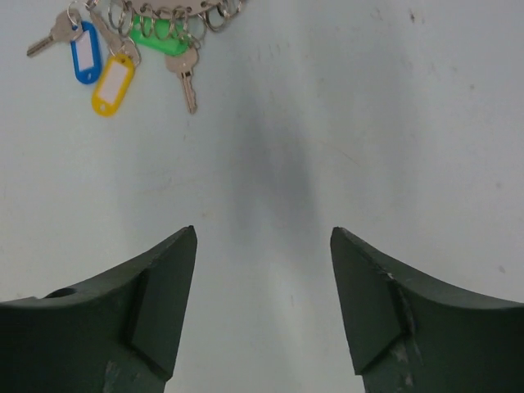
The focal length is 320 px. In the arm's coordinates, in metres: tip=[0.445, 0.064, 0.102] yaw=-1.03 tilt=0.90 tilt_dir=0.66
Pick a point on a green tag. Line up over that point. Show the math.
Green tag: pixel (173, 47)
Where the gripper would land: (284, 220)
Gap right in the picture ≈ -0.083 m
Gap up in the picture ≈ 0.134 m
Picture right, in the arm's axes = (cos(yaw), sin(yaw)) = (cos(-1.03), sin(-1.03)) = (0.515, -0.857)
Picture up, in the arm's axes = (-sin(yaw), cos(yaw)) = (0.857, 0.515)
Move = gap right × picture right + gap up × picture up = -0.083 × (0.515, -0.857) + 0.134 × (0.857, 0.515) = (0.072, 0.140) m
New position = tip + move = (0.445, 0.064) + (0.072, 0.140) = (0.517, 0.204) m
Distance to move = √(0.072² + 0.140²) = 0.157 m
Lined up before moving (within 0.02 m)? 0.157 ≥ 0.02, so no
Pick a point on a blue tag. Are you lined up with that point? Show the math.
Blue tag: pixel (86, 47)
Where the gripper would land: (284, 220)
Gap right in the picture ≈ -0.158 m
Gap up in the picture ≈ 0.141 m
Picture right, in the arm's axes = (cos(yaw), sin(yaw)) = (cos(-1.03), sin(-1.03)) = (0.515, -0.857)
Picture up, in the arm's axes = (-sin(yaw), cos(yaw)) = (0.857, 0.515)
Move = gap right × picture right + gap up × picture up = -0.158 × (0.515, -0.857) + 0.141 × (0.857, 0.515) = (0.039, 0.208) m
New position = tip + move = (0.445, 0.064) + (0.039, 0.208) = (0.484, 0.272) m
Distance to move = √(0.039² + 0.208²) = 0.212 m
Lined up (within 0.02 m)? 0.212 ≥ 0.02, so no
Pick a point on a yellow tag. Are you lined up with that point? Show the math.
Yellow tag: pixel (119, 71)
Where the gripper would land: (284, 220)
Gap right in the picture ≈ -0.129 m
Gap up in the picture ≈ 0.119 m
Picture right, in the arm's axes = (cos(yaw), sin(yaw)) = (cos(-1.03), sin(-1.03)) = (0.515, -0.857)
Picture up, in the arm's axes = (-sin(yaw), cos(yaw)) = (0.857, 0.515)
Move = gap right × picture right + gap up × picture up = -0.129 × (0.515, -0.857) + 0.119 × (0.857, 0.515) = (0.036, 0.172) m
New position = tip + move = (0.445, 0.064) + (0.036, 0.172) = (0.481, 0.236) m
Distance to move = √(0.036² + 0.172²) = 0.176 m
Lined up (within 0.02 m)? 0.176 ≥ 0.02, so no
